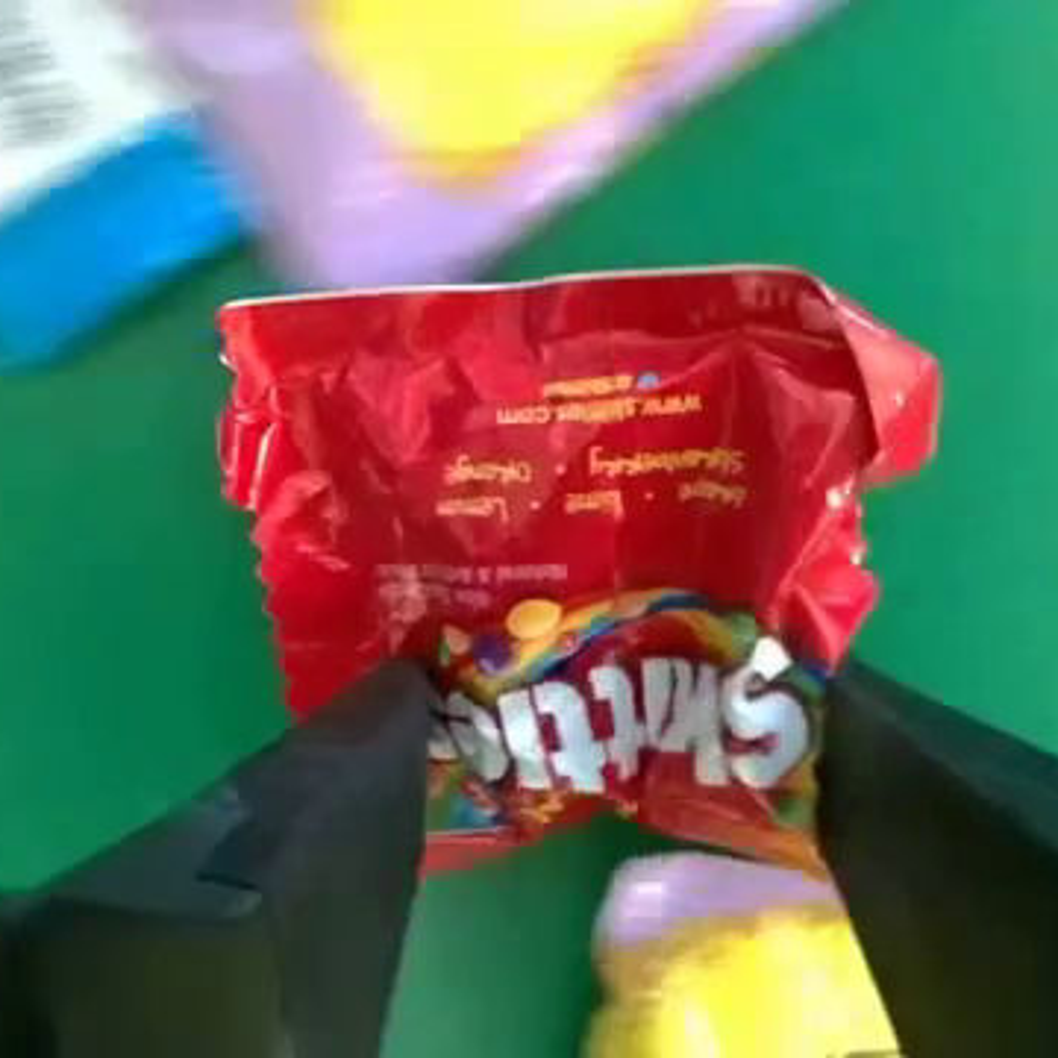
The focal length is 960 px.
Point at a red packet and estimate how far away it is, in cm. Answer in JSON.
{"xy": [551, 465], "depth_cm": 9.2}
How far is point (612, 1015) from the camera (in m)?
0.112
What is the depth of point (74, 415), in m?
0.103
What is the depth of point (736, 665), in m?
0.092
